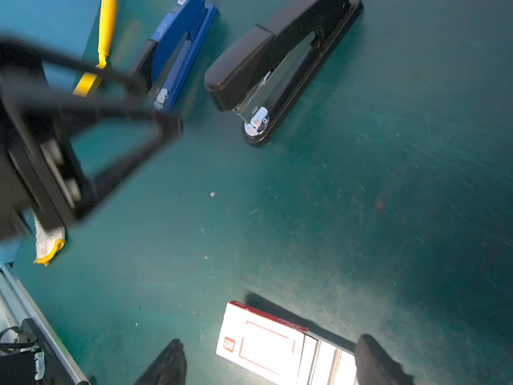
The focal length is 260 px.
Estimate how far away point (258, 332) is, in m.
0.199
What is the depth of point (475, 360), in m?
0.146
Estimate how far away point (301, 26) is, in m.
0.205
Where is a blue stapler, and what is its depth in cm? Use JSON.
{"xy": [188, 20], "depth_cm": 31.9}
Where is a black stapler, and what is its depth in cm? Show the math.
Position in the image: (259, 76)
Edges: (249, 31), (313, 77)
Apparent span = sqrt((313 - 249)^2 + (77 - 31)^2) = 79 px
Physical span: about 6.8 cm
Distance = focal length * physical span / apparent span = 260 * 6.8 / 79 = 22.4 cm
